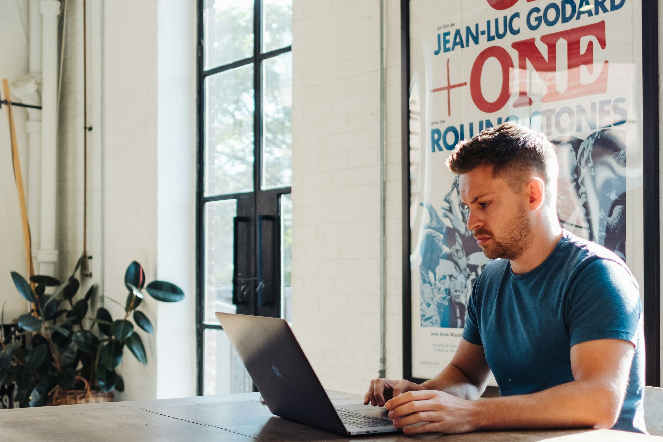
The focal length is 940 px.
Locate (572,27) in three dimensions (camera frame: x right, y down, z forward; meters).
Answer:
(0.81, -0.65, 3.14)

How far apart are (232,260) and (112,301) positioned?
108 centimetres

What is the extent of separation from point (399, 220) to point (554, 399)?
208cm

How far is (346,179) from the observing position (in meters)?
4.13

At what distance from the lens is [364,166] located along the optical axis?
13.2 feet

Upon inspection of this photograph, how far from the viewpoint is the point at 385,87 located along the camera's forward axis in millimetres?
3927

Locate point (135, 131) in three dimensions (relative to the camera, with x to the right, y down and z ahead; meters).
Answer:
(-1.17, -0.53, 5.69)

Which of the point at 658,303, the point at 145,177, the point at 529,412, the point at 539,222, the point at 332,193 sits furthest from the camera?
the point at 145,177

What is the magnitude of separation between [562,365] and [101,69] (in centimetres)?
462

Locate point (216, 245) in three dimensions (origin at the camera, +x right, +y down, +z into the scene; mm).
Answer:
(-670, 149, 5521)

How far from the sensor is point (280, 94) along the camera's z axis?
493 cm

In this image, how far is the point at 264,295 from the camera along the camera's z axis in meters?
4.96

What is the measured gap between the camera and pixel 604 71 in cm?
302

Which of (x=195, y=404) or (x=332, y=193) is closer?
(x=195, y=404)

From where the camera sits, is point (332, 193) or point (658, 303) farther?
point (332, 193)

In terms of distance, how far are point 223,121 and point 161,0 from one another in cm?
78

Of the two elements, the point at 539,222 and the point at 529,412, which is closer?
the point at 529,412

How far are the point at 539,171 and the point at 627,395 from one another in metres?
0.58

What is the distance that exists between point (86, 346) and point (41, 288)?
628 mm

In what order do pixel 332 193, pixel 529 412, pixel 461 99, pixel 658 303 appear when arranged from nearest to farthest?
1. pixel 529 412
2. pixel 658 303
3. pixel 461 99
4. pixel 332 193

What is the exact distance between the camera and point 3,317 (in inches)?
251

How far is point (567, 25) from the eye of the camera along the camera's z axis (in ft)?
10.4

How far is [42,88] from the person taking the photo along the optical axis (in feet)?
21.1
